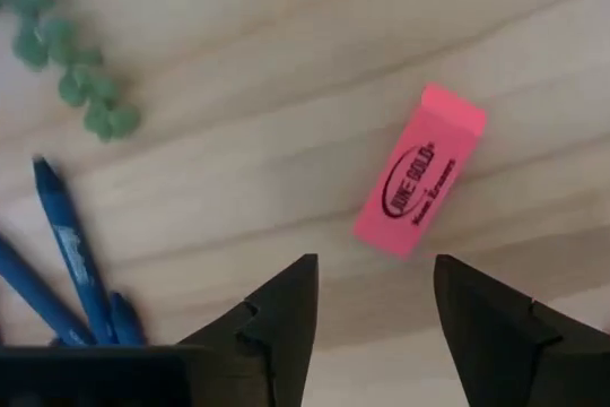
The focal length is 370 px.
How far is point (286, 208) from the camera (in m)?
0.12
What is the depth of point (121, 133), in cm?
12.7
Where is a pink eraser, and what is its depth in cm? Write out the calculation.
Position in the image: (418, 185)
Endpoints: (383, 247), (460, 98)
Size in pixels = sqrt((460 - 383)^2 + (247 - 98)^2) = 168 px
Actual size ≈ 5.1 cm
Distance = focal length * actual size / size in pixels = 370 * 5.1 / 168 = 11.2 cm
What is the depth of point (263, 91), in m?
0.12
